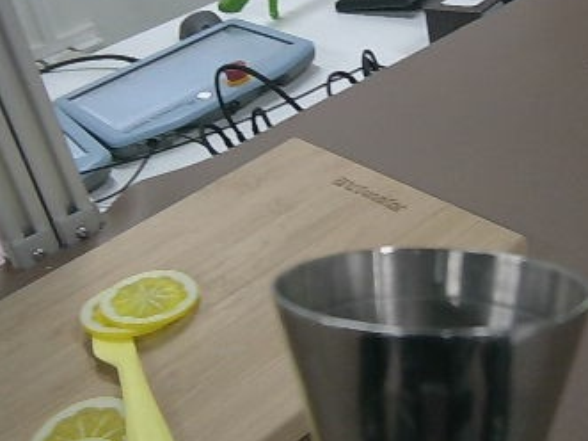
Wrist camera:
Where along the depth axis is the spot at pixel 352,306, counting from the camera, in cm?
13.8 centimeters or so.
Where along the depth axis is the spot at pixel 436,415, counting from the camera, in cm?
10.6 centimeters or so.
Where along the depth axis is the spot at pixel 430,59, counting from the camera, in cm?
77.2 centimeters or so.
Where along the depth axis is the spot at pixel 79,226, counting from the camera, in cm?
61.9 centimeters or so.
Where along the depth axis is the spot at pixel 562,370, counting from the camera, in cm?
11.1 centimeters or so.
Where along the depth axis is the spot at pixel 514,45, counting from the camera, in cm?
75.7 centimeters or so.
